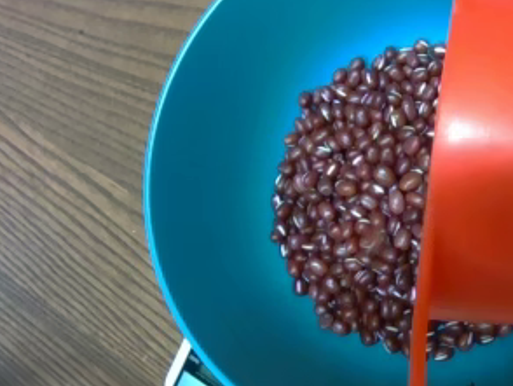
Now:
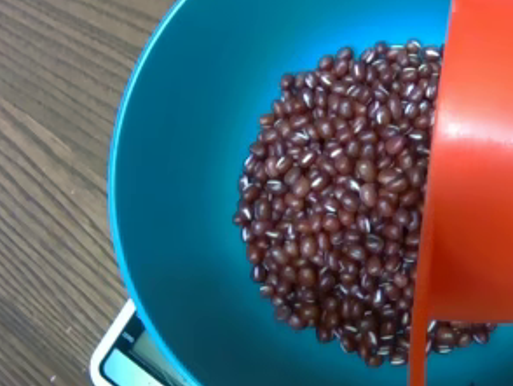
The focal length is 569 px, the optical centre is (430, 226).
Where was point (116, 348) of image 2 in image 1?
[184, 370]
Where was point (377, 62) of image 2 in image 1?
[388, 67]
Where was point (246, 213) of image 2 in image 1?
[281, 230]
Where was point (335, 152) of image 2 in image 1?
[356, 160]
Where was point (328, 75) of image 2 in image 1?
[343, 88]
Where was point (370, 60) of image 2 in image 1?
[381, 66]
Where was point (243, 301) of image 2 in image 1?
[288, 314]
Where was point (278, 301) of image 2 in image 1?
[320, 310]
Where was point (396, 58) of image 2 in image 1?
[406, 60]
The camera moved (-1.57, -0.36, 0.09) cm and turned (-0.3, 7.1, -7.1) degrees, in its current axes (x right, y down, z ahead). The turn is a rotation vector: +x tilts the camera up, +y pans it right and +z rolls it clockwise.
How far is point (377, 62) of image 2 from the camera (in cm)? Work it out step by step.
Match in image 1: (388, 67)
Lens distortion: small
Without the rotation = (388, 67) rotated by (0.3, -7.1, 7.1) degrees = (337, 53)
Shift in x = 337 − 377 = -40 px
Pixels from centre = 337 − 430 = -93 px
Depth = (focal length × move right − pixels from centre × move ahead) / shift = (569 × (-1.57) − (-93) × 0.09) / (-40) = (-893.33 − (-8.37)) / (-40) = -884.96 / (-40) = 22.1 cm
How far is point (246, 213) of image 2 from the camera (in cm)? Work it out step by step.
Match in image 1: (281, 230)
Lens distortion: small
Without the rotation = (281, 230) rotated by (0.3, -7.1, 7.1) degrees = (204, 203)
Shift in x = 204 − 246 = -42 px
Pixels from centre = 204 − 430 = -226 px
Depth = (focal length × move right − pixels from centre × move ahead) / shift = (569 × (-1.57) − (-226) × 0.09) / (-42) = (-893.33 − (-20.34)) / (-42) = -872.99 / (-42) = 20.8 cm
